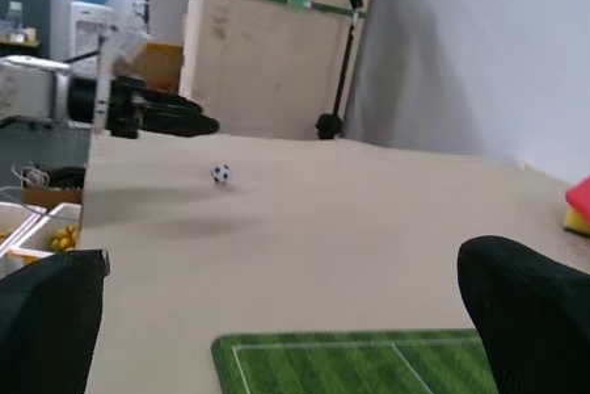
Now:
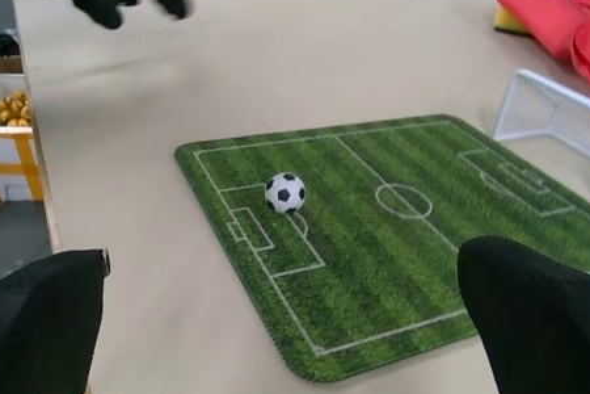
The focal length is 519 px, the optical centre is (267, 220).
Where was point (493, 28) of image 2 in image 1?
[563, 228]
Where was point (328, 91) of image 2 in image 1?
[387, 285]
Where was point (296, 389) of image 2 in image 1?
out of view
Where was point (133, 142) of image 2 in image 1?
[169, 325]
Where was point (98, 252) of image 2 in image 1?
on the gripper
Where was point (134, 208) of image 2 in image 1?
out of view
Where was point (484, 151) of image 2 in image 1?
hidden
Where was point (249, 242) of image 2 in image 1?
out of view
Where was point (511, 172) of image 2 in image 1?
out of view
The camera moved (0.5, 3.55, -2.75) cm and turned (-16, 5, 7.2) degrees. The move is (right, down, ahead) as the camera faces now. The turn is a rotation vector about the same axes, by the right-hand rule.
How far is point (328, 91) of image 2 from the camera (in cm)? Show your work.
In image 1: (387, 285)
Lens distortion: small
With the camera's turn undone = (387, 285) rotated by (16, -5, -7.2) degrees = (339, 127)
Parallax in y = 127 - 91 = 36 px
Pixels from centre = 127 - 220 = -93 px
Depth = (focal length × move down - pixels from centre × move ahead) / parallax = (519 × 3.55 - (-93) × (-2.75)) / 36 = (1842.45 - 255.75) / 36 = 1586.7 / 36 = 44.1 cm
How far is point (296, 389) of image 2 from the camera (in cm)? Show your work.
In image 1: out of view, so can't triangulate
Estimated depth ≈ 19.3 cm
